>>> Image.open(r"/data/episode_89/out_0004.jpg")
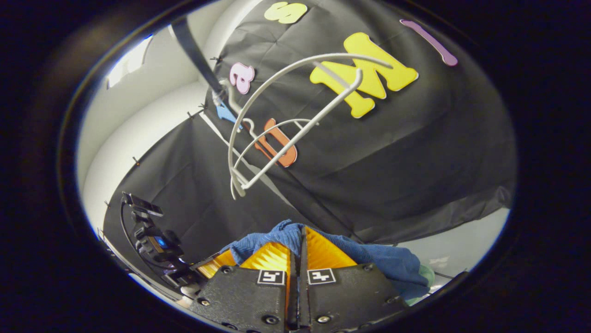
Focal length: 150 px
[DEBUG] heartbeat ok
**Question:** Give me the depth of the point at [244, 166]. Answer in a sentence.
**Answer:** The distance between the lens and the point at [244, 166] is 100.8 cm.

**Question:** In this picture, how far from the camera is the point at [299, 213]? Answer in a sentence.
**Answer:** The point at [299, 213] is at a depth of 104.5 cm.

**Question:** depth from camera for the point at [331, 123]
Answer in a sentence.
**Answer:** From the lens, the point at [331, 123] is about 58.2 cm away.

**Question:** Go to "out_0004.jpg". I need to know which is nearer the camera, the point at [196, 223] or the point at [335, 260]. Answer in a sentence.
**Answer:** When the point at [196, 223] and the point at [335, 260] are compared by distance to the camera, the closer is the point at [335, 260].

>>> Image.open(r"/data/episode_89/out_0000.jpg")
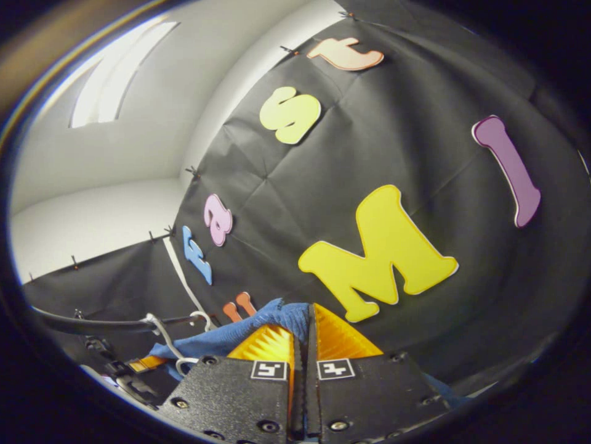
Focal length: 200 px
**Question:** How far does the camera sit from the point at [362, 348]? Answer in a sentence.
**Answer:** The point at [362, 348] sits 7.4 cm from the camera.

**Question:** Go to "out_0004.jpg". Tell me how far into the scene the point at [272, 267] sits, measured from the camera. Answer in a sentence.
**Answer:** The point at [272, 267] lies at roughly 8.0 cm from the camera.

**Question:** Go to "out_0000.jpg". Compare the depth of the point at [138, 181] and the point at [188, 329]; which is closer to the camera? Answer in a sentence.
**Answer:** Depth-wise, of the point at [138, 181] and the point at [188, 329], the nearer is the point at [188, 329].

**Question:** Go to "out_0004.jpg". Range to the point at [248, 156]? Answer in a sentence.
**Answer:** In camera coordinates, the point at [248, 156] has a depth of 105.4 cm.

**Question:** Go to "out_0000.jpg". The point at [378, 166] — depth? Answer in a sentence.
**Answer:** The distance from the camera to the point at [378, 166] is 41.6 cm.

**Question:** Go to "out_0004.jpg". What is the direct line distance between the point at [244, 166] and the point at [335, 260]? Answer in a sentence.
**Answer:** distance from the point at [244, 166] to the point at [335, 260] is roughly 101.1 cm

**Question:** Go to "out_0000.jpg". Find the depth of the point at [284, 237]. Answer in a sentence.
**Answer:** In camera coordinates, the point at [284, 237] has a depth of 59.4 cm.

